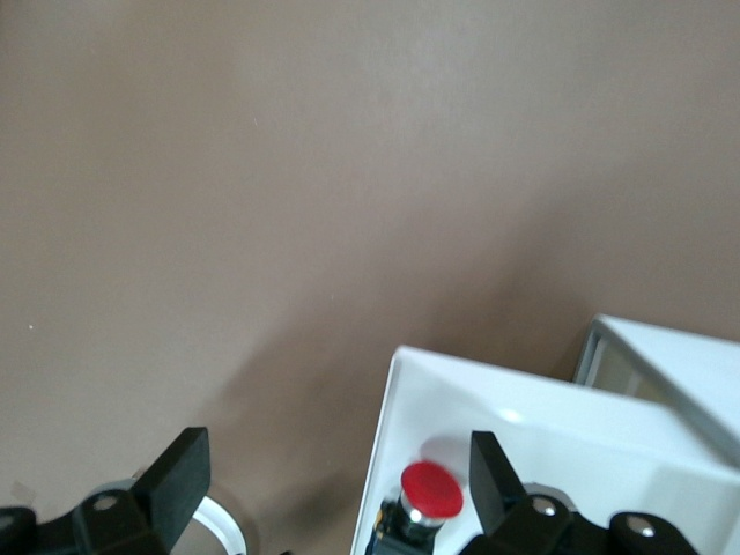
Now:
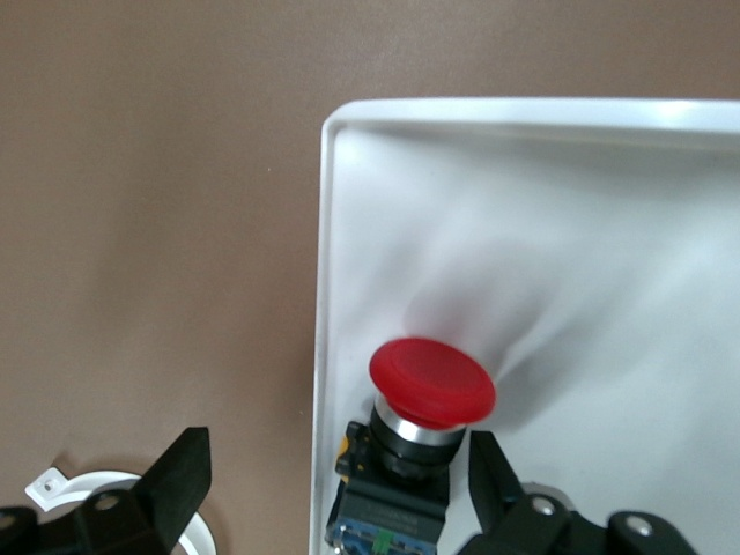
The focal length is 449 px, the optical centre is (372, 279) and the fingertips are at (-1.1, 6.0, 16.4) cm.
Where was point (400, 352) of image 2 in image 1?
[417, 470]
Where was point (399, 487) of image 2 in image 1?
[409, 544]
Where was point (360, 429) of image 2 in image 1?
[388, 505]
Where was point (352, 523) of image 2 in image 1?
out of view
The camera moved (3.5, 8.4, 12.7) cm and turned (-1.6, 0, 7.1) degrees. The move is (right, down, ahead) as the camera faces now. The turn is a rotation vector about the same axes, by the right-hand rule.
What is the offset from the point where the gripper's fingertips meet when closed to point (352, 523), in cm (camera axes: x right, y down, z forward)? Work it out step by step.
Same point in image 1: out of view, so can't triangulate
Depth by eye ~ 14.5 cm
Right of the camera = (x - centre x) * depth / focal length = (352 - 372) * 14.5 / 449 = -0.6 cm
Down from the camera = (y - centre y) * depth / focal length = (523 - 279) * 14.5 / 449 = 7.9 cm
From the fingertips = (right, down, depth) - fingertips = (-0.6, 7.9, 14.5) - (-1.1, 6.0, 16.4) = (0.5, 1.9, -1.9) cm
Is that point where the fingertips would close? maybe
